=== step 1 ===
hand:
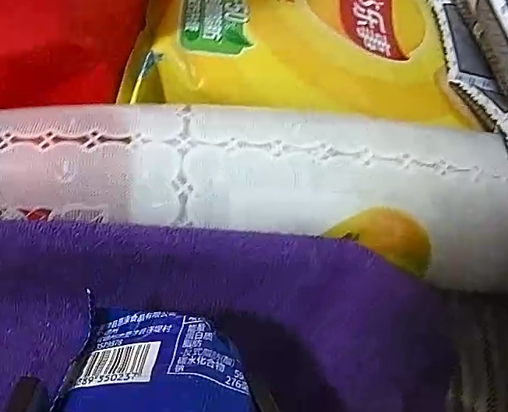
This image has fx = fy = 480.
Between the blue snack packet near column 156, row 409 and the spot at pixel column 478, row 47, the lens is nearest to the blue snack packet near column 156, row 409.
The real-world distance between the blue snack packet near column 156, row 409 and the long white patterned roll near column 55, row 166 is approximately 8 cm.
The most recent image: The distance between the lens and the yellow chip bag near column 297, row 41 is 19 cm.
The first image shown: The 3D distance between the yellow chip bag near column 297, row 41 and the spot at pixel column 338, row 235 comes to 9 cm.
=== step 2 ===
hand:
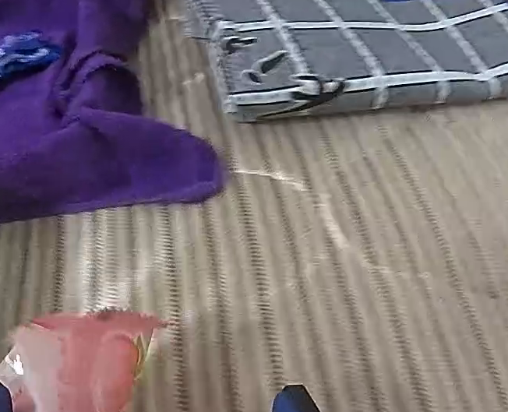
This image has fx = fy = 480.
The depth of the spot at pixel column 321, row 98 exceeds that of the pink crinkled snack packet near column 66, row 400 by 11 cm.
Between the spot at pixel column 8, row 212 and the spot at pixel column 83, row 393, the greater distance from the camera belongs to the spot at pixel column 8, row 212.
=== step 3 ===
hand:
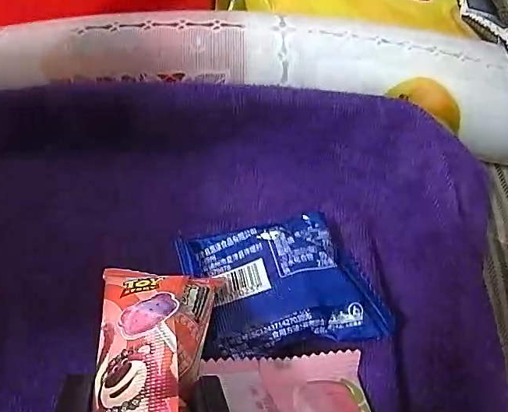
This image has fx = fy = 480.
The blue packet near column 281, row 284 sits 15 cm from the camera.
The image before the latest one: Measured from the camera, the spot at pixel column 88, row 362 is 11 cm away.
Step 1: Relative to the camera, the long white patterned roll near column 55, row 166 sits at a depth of 13 cm.
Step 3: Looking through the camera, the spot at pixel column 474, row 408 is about 12 cm away.
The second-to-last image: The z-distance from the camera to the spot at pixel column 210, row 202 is 21 cm.
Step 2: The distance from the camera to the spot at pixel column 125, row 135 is 19 cm.
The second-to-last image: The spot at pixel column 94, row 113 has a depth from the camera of 19 cm.
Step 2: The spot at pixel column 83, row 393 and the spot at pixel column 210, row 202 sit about 11 cm from each other.
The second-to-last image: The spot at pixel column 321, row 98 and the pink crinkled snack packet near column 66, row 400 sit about 17 cm from each other.
